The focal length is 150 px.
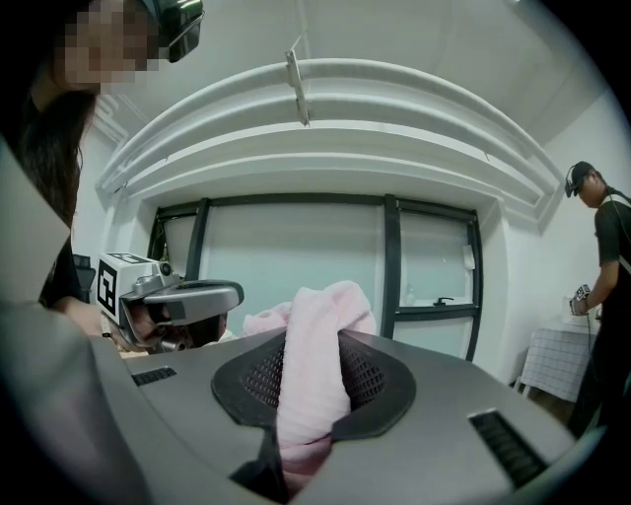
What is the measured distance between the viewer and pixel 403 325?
38.19 inches

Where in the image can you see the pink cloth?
[313,386]

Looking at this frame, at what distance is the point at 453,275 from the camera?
988 millimetres

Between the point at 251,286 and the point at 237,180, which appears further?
the point at 251,286

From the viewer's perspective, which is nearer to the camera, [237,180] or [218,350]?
[218,350]

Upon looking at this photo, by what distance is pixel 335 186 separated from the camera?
1.038m

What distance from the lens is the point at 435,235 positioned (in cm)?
104.3

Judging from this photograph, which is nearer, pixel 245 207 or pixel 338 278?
pixel 338 278

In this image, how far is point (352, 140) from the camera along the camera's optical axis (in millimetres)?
822

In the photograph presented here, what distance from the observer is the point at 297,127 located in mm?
773

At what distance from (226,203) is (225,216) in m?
0.123

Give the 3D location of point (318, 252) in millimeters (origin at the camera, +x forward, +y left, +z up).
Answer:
(1146, -23, 20)

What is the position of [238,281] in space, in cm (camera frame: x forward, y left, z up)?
(118.2, 66.7, -22.2)

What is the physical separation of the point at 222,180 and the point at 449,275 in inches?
78.00

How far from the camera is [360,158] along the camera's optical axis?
0.848 meters

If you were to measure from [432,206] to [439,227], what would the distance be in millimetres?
192

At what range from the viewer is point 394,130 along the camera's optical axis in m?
0.716

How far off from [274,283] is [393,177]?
45.47 inches
